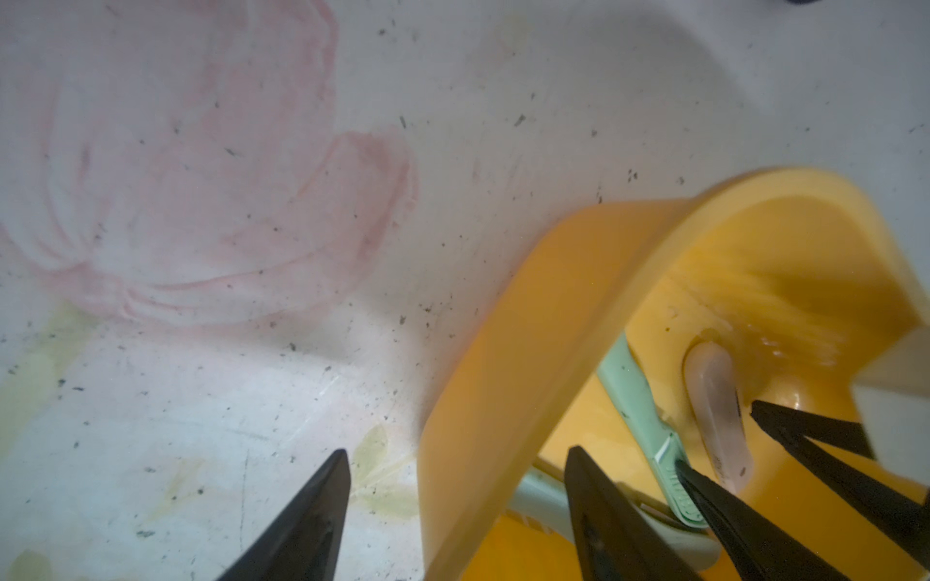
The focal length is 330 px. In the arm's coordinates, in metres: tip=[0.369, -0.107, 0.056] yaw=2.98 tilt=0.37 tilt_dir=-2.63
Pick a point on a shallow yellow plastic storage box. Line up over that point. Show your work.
Shallow yellow plastic storage box: at (834, 283)
Going straight down, the gripper lands at: (433, 398)
Error right in the image ≈ 0.121 m
Error up in the image ≈ 0.046 m
Image right, in the arm's axes = (cos(yaw), sin(yaw)) = (cos(2.98), sin(2.98)) = (-0.987, 0.161)
Image up, in the arm's axes = (-sin(yaw), cos(yaw)) = (-0.161, -0.987)
Move = error right × image right + error up × image up = 0.121 × (-0.987, 0.161) + 0.046 × (-0.161, -0.987) = (-0.127, -0.026) m
New position = tip + move = (0.369, -0.107) + (-0.127, -0.026) = (0.242, -0.133) m
Length of the move = √((-0.127)² + (-0.026)²) = 0.130 m
Lined up already (within 0.02 m)? 0.130 ≥ 0.02, so no
